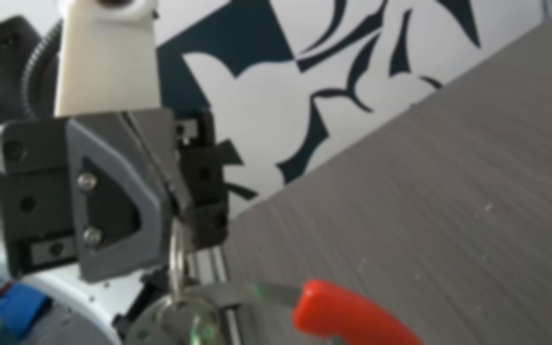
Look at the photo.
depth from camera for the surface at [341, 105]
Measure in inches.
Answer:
around 29.9in
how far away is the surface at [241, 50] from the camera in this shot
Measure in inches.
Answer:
around 26.0in
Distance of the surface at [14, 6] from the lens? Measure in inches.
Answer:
around 21.1in
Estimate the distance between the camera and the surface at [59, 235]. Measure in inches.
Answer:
around 7.4in
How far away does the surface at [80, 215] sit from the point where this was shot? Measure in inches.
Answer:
around 6.6in
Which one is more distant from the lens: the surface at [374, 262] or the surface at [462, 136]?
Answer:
the surface at [462, 136]
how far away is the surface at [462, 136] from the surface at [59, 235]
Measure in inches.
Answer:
around 22.3in
